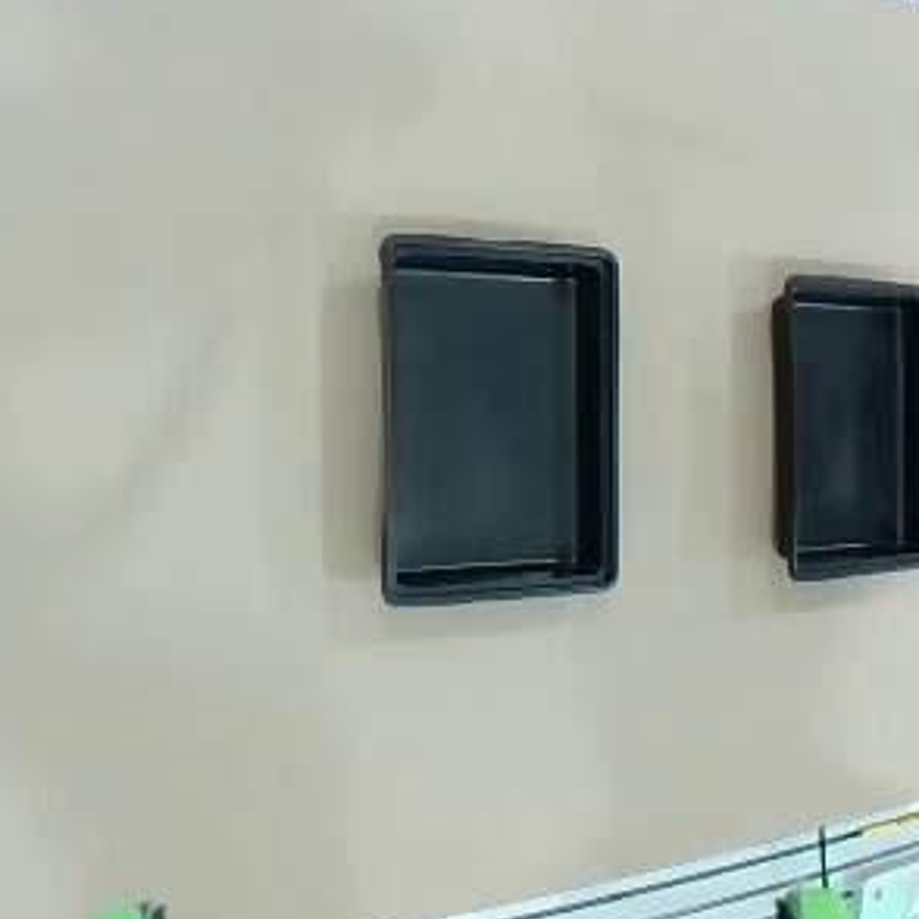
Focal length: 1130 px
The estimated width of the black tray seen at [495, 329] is one hundred twenty-seven millimetres.
